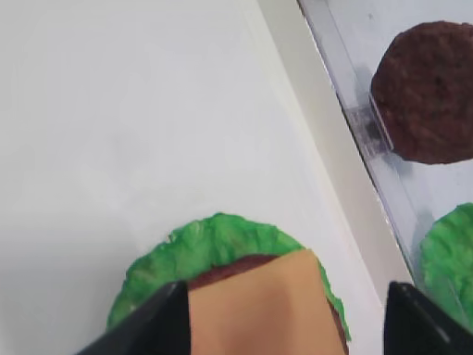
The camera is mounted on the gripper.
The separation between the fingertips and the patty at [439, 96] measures 20.5 cm.
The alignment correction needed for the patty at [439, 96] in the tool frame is 9.5 cm right and 2.4 cm up.
